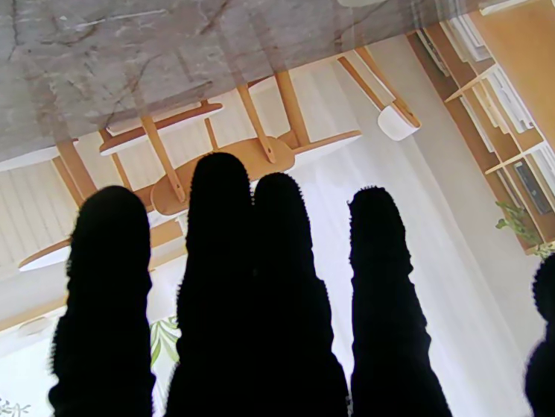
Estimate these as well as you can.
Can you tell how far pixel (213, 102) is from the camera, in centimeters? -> 52.3 centimeters
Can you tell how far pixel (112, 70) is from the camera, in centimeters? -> 34.1 centimeters
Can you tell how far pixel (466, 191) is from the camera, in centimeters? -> 50.2 centimeters
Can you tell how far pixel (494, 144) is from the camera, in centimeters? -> 51.8 centimeters
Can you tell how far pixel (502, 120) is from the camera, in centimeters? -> 52.7 centimeters
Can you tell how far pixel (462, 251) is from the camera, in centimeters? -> 48.4 centimeters
